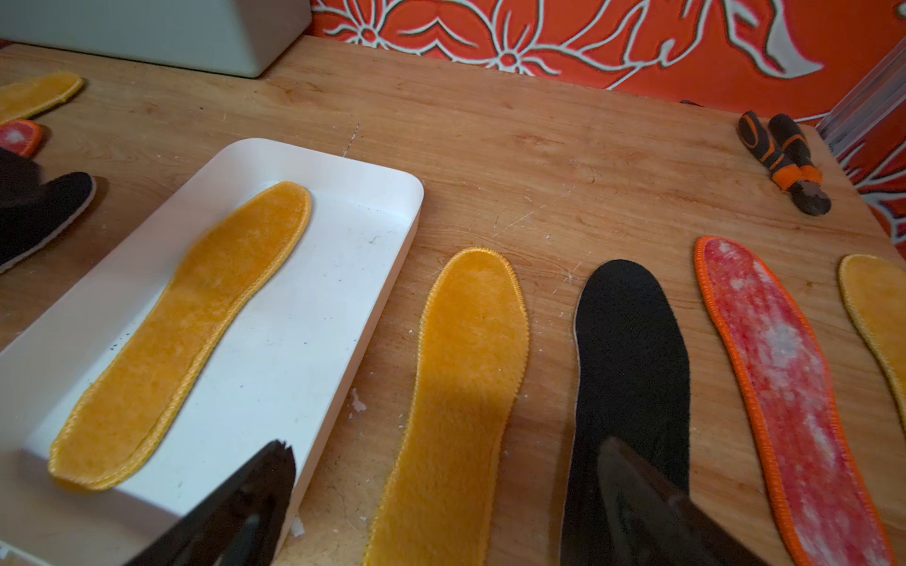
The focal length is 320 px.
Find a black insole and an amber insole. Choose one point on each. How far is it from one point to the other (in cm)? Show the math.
Black insole: pixel (633, 358), depth ≈ 22.8 cm
Amber insole: pixel (124, 413), depth ≈ 19.4 cm
Offset across the image ≈ 33.3 cm
Depth offset = 22.8 - 19.4 = 3.4 cm
Distance = √(offset across the image² + depth offset²) = √(33.3² + 3.4²) = 33.5 cm
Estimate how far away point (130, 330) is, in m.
0.232
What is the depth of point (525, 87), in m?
0.459
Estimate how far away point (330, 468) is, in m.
0.189
